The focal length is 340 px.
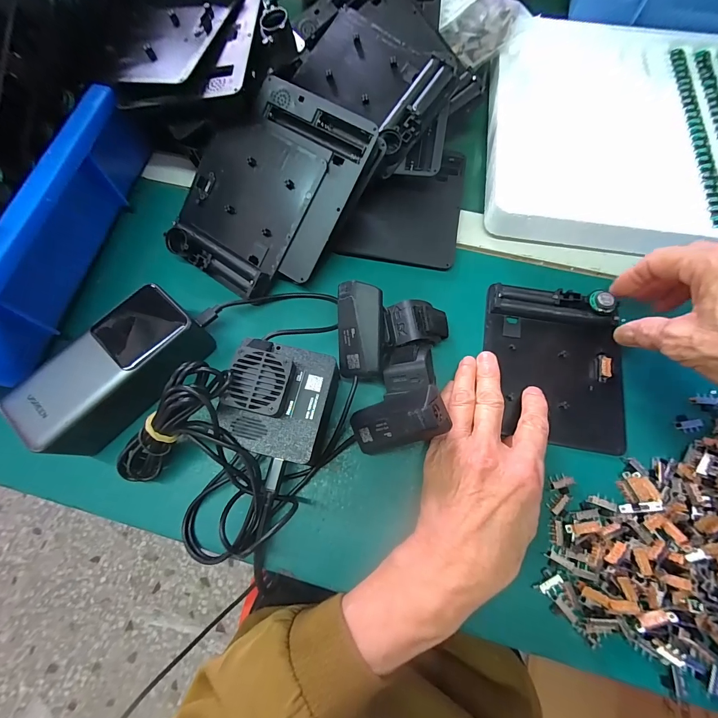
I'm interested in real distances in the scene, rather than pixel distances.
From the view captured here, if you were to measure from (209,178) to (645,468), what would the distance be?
42.1cm

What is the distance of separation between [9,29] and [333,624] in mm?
441

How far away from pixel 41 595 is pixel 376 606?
1.198 meters

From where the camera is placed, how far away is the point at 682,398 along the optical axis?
26.9 centimetres

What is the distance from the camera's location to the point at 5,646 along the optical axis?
85.8 centimetres

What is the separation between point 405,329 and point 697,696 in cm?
29.3

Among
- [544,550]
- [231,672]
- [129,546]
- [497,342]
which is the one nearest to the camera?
[231,672]

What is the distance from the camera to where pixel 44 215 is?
0.240m

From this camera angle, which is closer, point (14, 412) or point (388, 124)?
point (14, 412)

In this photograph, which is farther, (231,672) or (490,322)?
(490,322)

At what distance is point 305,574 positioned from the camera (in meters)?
0.234

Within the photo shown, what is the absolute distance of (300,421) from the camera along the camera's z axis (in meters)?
0.223

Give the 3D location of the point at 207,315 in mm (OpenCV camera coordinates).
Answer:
(-123, -35, 273)

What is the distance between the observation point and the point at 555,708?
857mm

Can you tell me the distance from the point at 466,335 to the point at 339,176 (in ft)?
0.549

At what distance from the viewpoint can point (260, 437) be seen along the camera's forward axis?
219 mm

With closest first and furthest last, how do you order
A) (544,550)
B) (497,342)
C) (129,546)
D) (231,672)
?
(231,672) < (544,550) < (497,342) < (129,546)

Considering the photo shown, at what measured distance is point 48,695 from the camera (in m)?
0.814

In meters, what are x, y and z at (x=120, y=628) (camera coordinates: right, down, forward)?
(-0.610, 0.689, 0.861)

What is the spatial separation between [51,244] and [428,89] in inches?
12.94

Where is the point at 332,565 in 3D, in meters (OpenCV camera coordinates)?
(-0.018, 0.143, 0.233)

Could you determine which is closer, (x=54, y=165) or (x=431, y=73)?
(x=54, y=165)

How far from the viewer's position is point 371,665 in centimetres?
18.8
